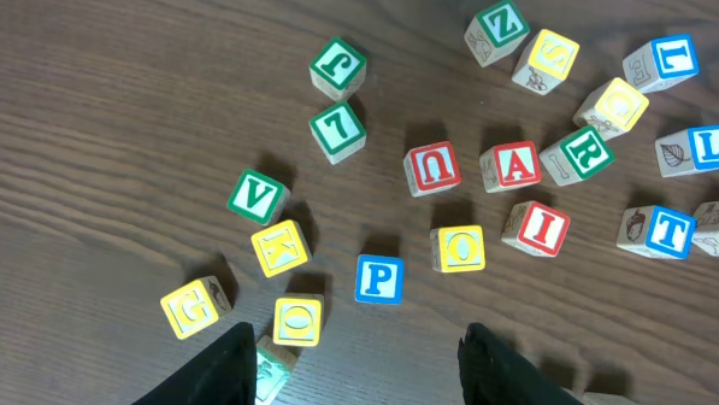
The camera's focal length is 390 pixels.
Looking through the camera, the point at (x=82, y=370) is about 27.4 centimetres away.
Seen from the camera, the point at (x=187, y=180) lies at a depth of 29.0 centimetres.
Measured in 3D, the distance from the point at (x=82, y=370) to the point at (x=318, y=60) is 27.7 centimetres.
The z-distance from the camera to the point at (x=130, y=341) is 27.7 centimetres.
The point at (x=318, y=60) appears at a camera distance of 27.2 centimetres.
A straight line from the point at (x=614, y=357) to the point at (x=130, y=341) would be 35.3 centimetres long.
The camera is separated from the point at (x=614, y=357) by 28.5 centimetres.
A string stretched from the point at (x=11, y=60) to the point at (x=187, y=180) would measure 16.7 centimetres.
